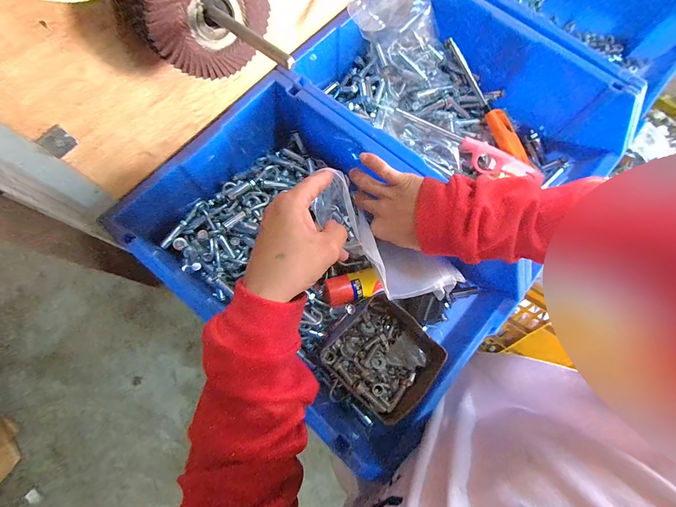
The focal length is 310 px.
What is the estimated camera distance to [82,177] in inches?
12.65

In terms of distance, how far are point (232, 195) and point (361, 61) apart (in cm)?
31.1

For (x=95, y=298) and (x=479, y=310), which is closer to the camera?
(x=479, y=310)

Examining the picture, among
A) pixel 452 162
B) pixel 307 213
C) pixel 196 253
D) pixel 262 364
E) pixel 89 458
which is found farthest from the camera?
pixel 89 458

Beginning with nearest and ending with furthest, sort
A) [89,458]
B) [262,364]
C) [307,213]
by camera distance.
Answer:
1. [262,364]
2. [307,213]
3. [89,458]

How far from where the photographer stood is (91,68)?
26.4 cm

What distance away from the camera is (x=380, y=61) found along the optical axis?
0.50 meters

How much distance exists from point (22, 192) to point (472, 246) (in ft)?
1.32

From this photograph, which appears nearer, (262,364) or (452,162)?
(262,364)

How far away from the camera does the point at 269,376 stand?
10.33 inches

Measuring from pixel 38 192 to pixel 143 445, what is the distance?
146.9 centimetres

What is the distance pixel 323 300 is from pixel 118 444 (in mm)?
1424

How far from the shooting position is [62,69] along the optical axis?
25.0 cm

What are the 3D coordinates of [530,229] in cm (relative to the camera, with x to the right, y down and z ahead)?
(18.1, -2.3, 29.1)

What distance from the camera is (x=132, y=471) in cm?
128.8

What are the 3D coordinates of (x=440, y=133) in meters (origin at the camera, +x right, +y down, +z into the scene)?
(0.163, -0.189, 0.491)

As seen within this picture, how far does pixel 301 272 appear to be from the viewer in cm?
26.1

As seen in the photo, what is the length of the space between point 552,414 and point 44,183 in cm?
53.4

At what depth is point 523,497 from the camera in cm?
21.7

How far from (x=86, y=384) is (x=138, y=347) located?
219 millimetres

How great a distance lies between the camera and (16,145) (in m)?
0.26

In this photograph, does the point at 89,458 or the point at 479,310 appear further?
the point at 89,458

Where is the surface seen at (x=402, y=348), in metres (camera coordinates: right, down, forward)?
(0.083, 0.121, 0.393)
